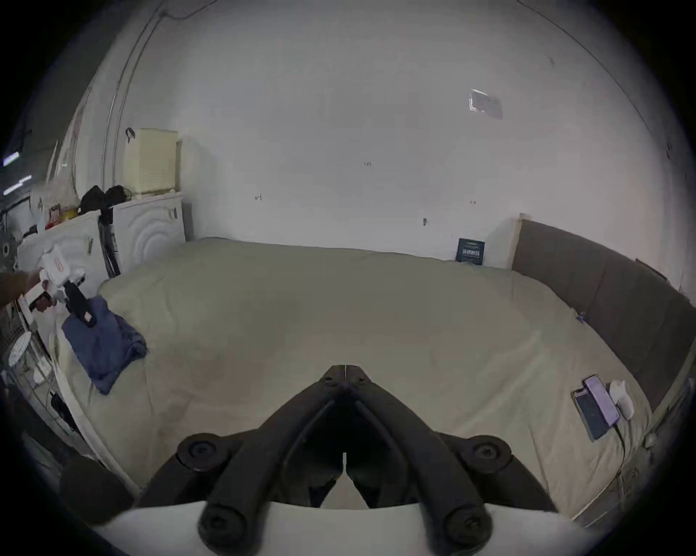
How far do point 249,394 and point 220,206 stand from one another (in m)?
1.310

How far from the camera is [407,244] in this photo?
3.613 feet

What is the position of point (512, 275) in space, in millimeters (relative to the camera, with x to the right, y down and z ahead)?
(829, -17, 823)

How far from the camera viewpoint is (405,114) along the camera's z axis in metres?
0.831

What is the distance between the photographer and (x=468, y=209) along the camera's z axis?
0.977 metres

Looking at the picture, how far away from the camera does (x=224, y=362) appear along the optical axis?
312mm

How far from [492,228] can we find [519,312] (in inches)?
27.43

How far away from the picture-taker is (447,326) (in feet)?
1.513

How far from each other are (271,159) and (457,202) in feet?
3.530

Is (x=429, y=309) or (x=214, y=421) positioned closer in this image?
(x=214, y=421)

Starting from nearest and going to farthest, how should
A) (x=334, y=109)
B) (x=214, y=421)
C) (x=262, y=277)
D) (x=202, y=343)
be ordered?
(x=214, y=421) → (x=202, y=343) → (x=262, y=277) → (x=334, y=109)

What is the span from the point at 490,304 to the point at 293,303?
602 mm

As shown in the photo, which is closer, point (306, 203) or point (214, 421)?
point (214, 421)

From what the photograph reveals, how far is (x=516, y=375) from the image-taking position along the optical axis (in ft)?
0.978

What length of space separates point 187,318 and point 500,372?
2.358 feet

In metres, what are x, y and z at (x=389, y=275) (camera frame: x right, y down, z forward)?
(0.156, -0.011, 0.758)

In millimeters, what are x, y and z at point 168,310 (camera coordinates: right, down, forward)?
(-491, 86, 419)

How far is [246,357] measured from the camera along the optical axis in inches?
13.09

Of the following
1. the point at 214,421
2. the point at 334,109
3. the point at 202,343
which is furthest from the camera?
the point at 334,109

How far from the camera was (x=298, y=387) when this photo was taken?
29.2 centimetres

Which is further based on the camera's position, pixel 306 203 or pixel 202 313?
pixel 306 203

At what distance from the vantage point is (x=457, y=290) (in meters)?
0.661

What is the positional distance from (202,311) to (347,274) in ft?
1.587
